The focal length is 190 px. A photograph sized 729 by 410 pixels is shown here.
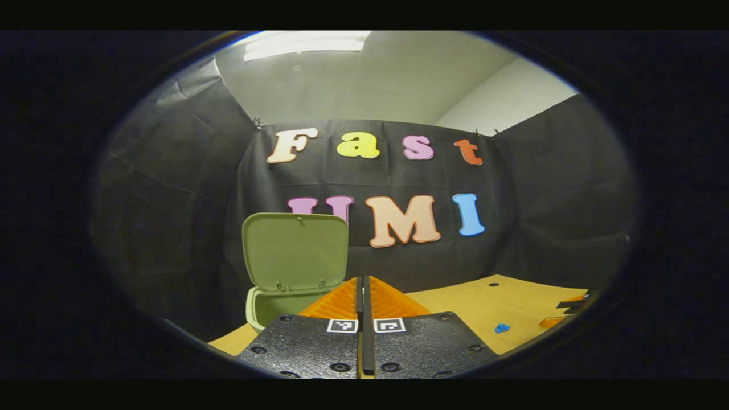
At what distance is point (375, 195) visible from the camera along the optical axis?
0.866m

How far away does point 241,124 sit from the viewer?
82.7 centimetres

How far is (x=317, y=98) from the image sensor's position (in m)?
2.003

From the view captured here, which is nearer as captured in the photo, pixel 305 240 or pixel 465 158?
pixel 305 240

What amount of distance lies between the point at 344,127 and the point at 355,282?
1.285m

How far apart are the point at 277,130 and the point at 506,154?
1.619 m

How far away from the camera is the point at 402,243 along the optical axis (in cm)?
79.8

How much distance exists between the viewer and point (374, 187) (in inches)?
34.94

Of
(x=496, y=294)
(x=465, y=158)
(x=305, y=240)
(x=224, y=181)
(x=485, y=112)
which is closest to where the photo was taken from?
(x=305, y=240)

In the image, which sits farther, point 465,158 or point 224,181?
point 465,158

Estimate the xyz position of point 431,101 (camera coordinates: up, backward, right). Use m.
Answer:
(1.775, -2.086, 0.997)

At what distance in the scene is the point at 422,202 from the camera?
0.863 metres

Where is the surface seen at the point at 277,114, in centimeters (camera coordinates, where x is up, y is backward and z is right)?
(156.2, -210.7, -128.5)

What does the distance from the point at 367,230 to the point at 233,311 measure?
34.18 inches

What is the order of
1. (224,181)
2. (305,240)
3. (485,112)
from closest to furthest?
(305,240) → (224,181) → (485,112)

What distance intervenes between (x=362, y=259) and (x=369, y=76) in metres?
2.341

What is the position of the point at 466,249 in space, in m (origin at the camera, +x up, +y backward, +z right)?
(-0.245, -0.793, 0.524)

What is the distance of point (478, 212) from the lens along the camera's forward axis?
0.839 meters

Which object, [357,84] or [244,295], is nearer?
[244,295]

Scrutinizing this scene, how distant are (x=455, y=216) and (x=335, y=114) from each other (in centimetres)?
240.8

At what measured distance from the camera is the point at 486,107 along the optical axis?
1430 millimetres

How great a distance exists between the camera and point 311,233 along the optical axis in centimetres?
32.8

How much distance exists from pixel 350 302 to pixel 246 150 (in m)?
1.215
